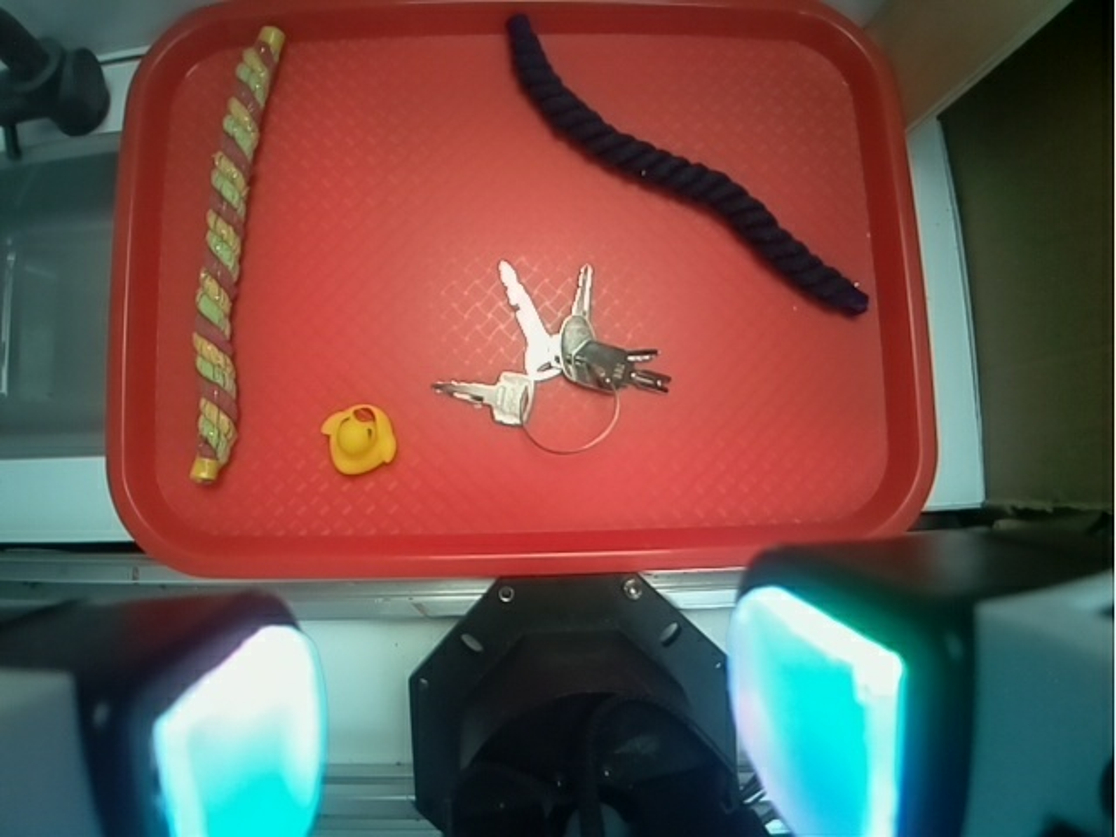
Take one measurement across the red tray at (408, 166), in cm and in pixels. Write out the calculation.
True size: about 41.2 cm
Opposite edges: (114, 288), (921, 288)
Apparent size = 921 - 114 = 807 px
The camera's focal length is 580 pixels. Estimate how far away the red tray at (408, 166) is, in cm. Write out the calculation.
Depth = focal length * true size / apparent size = 580 * 41.2 / 807 = 29.6 cm
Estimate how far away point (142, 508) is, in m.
0.278
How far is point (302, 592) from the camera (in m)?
0.282
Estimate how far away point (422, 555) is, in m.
0.275
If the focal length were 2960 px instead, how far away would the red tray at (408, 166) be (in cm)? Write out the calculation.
Depth = focal length * true size / apparent size = 2960 * 41.2 / 807 = 151.1 cm
